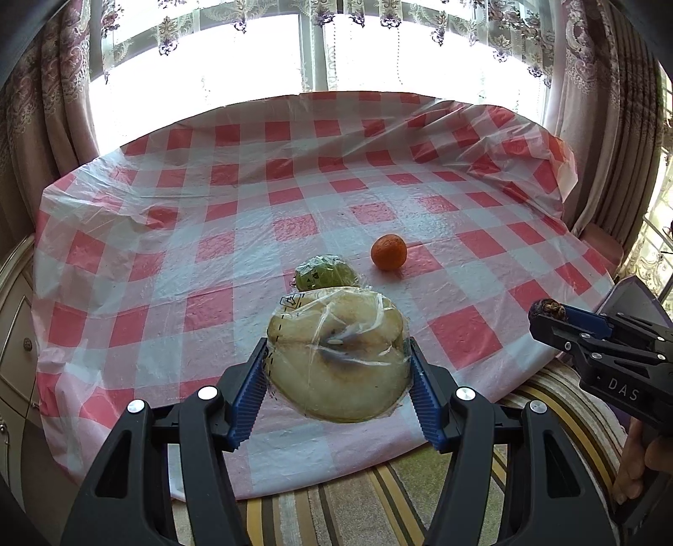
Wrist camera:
Width-wise, the orange comes in at 1.5 inches.
The range from the camera to the orange is 10.1 inches.
Seen from the camera, the green fruit located at x=321, y=271 lies at a depth of 8.8 inches.
